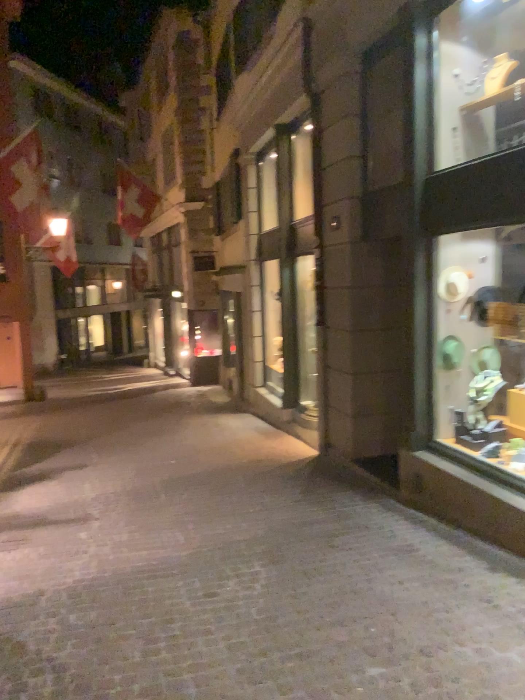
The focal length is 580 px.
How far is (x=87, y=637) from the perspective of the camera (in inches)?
123

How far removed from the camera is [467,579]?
3545 millimetres

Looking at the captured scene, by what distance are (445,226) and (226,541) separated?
9.84 feet

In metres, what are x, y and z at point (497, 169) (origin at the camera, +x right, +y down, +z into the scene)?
(1.68, -1.23, 4.16)

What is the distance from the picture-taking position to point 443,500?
15.4 feet

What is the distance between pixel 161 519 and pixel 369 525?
1.73m

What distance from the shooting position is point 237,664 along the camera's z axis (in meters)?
2.84

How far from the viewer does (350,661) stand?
279 centimetres

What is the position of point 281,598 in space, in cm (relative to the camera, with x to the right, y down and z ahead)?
(12, 152, 345)

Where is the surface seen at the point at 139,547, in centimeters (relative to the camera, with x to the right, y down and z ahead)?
(-91, 153, 437)

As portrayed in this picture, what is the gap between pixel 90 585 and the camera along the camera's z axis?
377 cm

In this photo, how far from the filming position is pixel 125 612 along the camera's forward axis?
338 cm

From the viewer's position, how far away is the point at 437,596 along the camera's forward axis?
3.36 metres

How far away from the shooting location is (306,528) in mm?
4605
